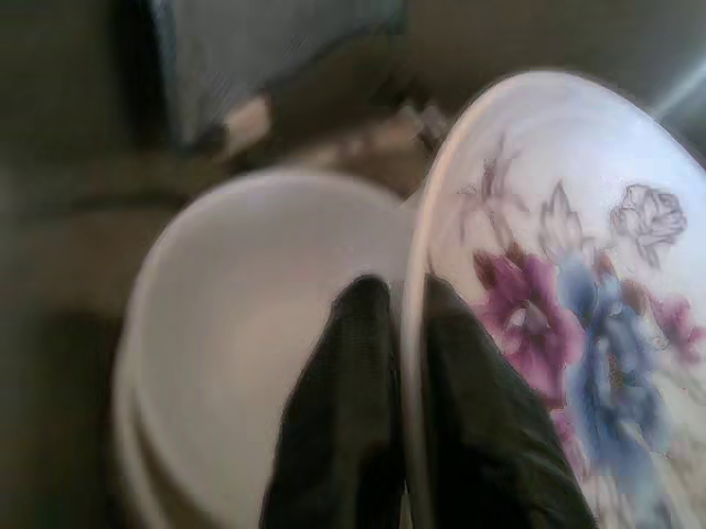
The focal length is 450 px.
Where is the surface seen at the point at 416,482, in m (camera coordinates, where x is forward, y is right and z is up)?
(0.068, 0.010, -0.034)

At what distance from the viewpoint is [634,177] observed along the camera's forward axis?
0.166 m

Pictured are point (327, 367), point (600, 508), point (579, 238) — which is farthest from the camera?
point (579, 238)

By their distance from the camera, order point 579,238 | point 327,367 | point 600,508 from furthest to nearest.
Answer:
1. point 579,238
2. point 600,508
3. point 327,367

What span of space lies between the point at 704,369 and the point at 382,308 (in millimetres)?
149

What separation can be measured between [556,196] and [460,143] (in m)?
0.061

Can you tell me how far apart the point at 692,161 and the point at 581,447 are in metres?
0.118

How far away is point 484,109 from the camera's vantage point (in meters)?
0.116

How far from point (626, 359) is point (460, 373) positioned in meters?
0.110

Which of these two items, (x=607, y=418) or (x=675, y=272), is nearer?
(x=607, y=418)

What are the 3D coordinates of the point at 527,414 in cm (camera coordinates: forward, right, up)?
(6.1, 2.4, -2.2)

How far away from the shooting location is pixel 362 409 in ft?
0.194

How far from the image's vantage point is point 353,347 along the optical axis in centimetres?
6.7

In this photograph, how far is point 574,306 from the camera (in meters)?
0.140

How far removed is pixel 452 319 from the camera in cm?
7.4

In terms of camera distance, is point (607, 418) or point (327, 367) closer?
point (327, 367)

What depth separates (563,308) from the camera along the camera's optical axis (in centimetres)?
13.7

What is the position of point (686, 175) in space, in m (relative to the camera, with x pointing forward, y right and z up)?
(0.167, 0.126, 0.030)

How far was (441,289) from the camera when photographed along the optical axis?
8.1 cm

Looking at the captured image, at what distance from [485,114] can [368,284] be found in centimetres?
6.6

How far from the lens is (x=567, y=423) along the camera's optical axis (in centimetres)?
12.5

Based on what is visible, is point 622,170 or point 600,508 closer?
point 600,508

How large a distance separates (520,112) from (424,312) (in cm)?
8.4
